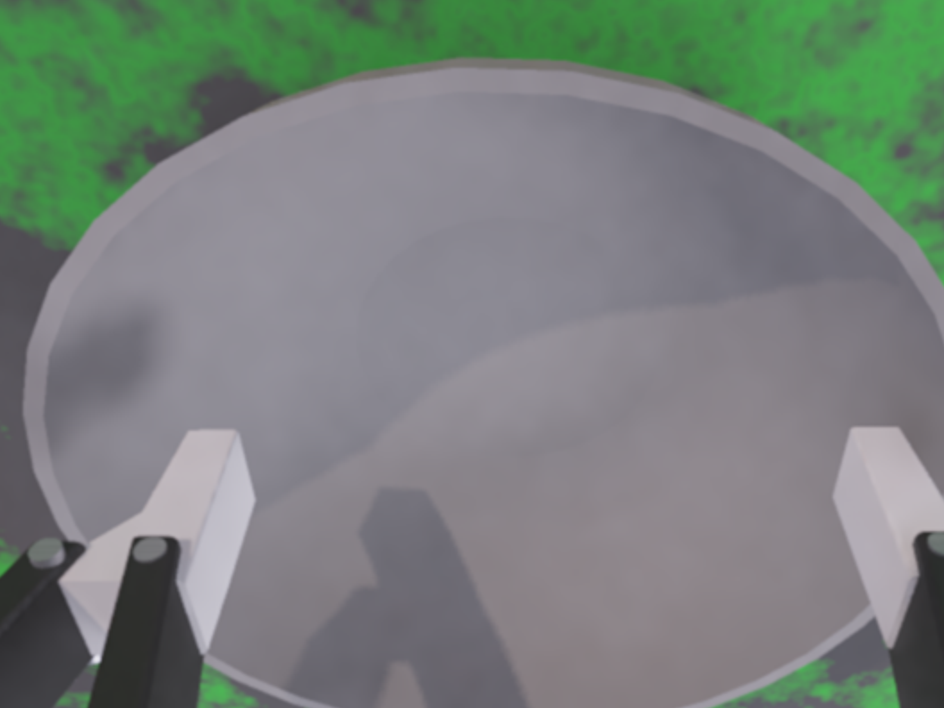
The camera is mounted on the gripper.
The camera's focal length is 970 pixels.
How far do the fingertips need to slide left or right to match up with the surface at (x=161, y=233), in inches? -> Left by 2.3 inches.
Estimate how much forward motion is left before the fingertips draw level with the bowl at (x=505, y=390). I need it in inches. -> 1.4 inches.
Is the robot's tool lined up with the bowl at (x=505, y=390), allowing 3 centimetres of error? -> Yep.
